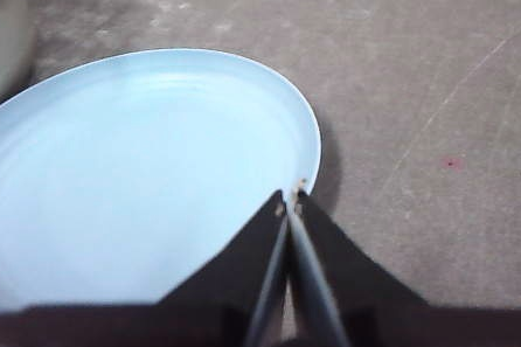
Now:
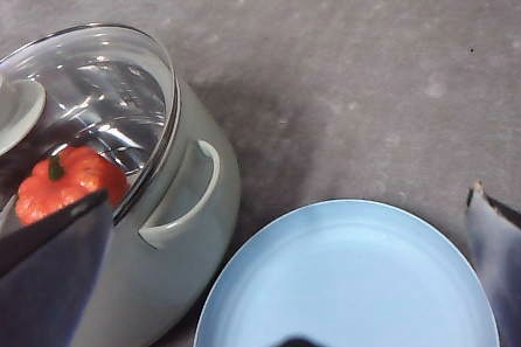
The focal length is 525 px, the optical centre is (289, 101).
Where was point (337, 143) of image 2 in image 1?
[161, 31]
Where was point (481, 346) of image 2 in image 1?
[302, 159]
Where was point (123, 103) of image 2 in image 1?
out of view
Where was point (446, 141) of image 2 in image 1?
[278, 26]
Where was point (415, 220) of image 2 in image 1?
[238, 61]
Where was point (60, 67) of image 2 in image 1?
out of view
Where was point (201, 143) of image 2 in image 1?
out of view
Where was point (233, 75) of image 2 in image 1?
out of view
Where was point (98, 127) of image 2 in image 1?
out of view
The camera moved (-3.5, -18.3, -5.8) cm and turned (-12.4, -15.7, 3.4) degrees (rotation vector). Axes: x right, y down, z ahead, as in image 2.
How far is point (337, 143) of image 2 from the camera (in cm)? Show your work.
In image 1: (161, 31)
Lens distortion: small
Corrected for the turn = (161, 31) rotated by (12.4, 15.7, -3.4) degrees = (298, -83)
Disparity in y = -83 − 143 = -226 px
Pixels from centre = -83 − 101 = -184 px
Depth = (focal length × move down − pixels from centre × move ahead) ÷ disparity = (525 × (-18.3) − (-184) × (-5.8)) ÷ (-226) = (-9607.5 − 1067.2) ÷ (-226) = -10674.7 ÷ (-226) = 47.2 cm
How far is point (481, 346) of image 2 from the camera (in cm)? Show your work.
In image 1: (302, 159)
Lens distortion: small
Corrected for the turn = (302, 159) rotated by (12.4, 15.7, -3.4) degrees = (451, 39)
Disparity in y = 39 − 346 = -307 px
Pixels from centre = 39 − 101 = -62 px
Depth = (focal length × move down − pixels from centre × move ahead) ÷ disparity = (525 × (-18.3) − (-62) × (-5.8)) ÷ (-307) = (-9607.5 − 359.6) ÷ (-307) = -9967.1 ÷ (-307) = 32.5 cm
